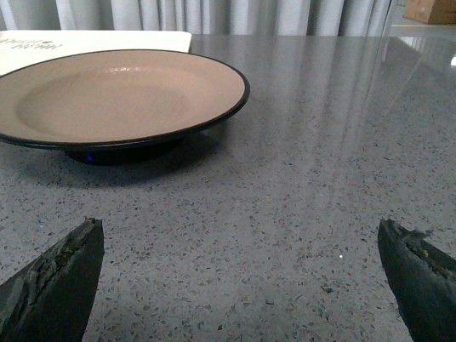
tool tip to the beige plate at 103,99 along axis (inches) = 9.5
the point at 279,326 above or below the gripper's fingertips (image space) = below
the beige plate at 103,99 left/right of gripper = left
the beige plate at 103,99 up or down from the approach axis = down
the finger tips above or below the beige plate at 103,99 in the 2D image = below
